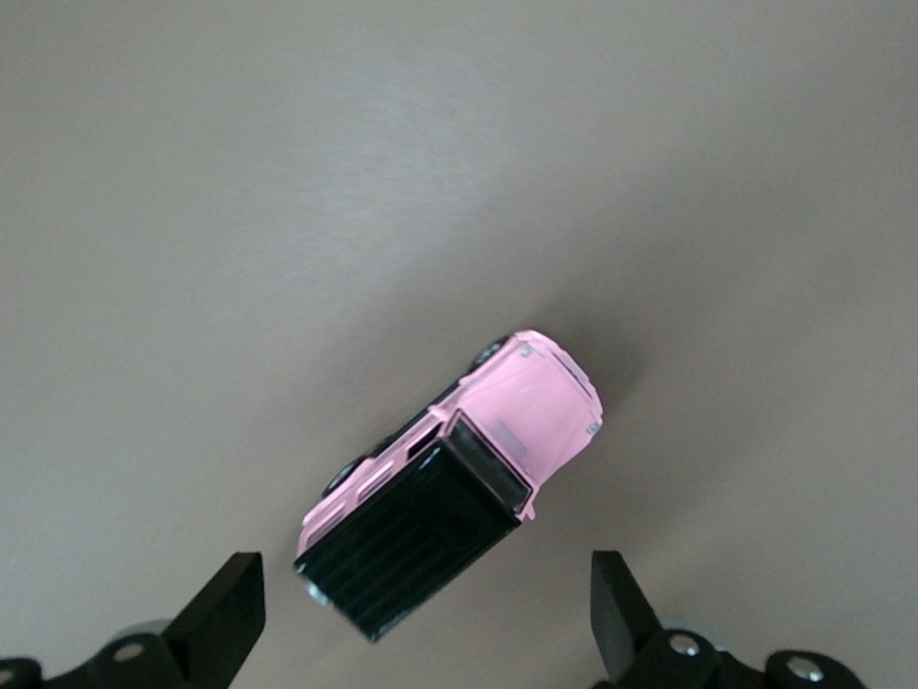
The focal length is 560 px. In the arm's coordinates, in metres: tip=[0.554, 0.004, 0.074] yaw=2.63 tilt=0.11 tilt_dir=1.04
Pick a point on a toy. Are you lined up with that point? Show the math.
Toy: at (428, 501)
Going straight down, the gripper lands at: (433, 520)
Error right in the picture: about -0.002 m
Error up in the picture: about 0.007 m
Picture right, in the arm's axes = (cos(yaw), sin(yaw)) = (cos(2.63), sin(2.63)) = (-0.872, 0.490)
Picture up, in the arm's axes = (-sin(yaw), cos(yaw)) = (-0.490, -0.872)
Move = error right * picture right + error up * picture up = -0.002 * (-0.872, 0.490) + 0.007 * (-0.490, -0.872) = (-0.002, -0.007) m
Target = tip + move = (0.554, 0.004) + (-0.002, -0.007) = (0.552, -0.003) m
Distance to move = sqrt((-0.002)^2 + (-0.007)^2) = 0.007 m
Lined up (within 0.02 m)? 0.007 < 0.02, so yes
